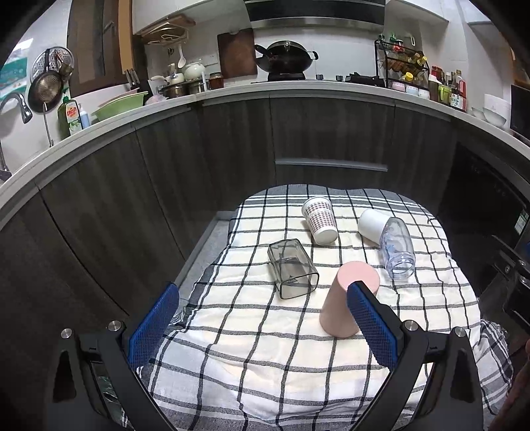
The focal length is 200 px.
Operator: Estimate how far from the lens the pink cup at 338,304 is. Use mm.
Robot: Roughly 234 mm from the viewpoint.
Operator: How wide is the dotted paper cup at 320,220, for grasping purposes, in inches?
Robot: About 2.5 in, judging by the image.
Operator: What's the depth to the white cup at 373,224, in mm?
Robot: The white cup at 373,224 sits about 390 mm away.
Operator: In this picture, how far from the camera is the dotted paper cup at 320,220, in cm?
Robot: It's about 41.6 cm away.
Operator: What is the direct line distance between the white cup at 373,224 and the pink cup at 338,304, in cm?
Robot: Roughly 23.4 cm in a straight line.
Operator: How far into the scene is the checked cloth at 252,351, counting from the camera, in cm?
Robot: 26.0 cm, roughly.
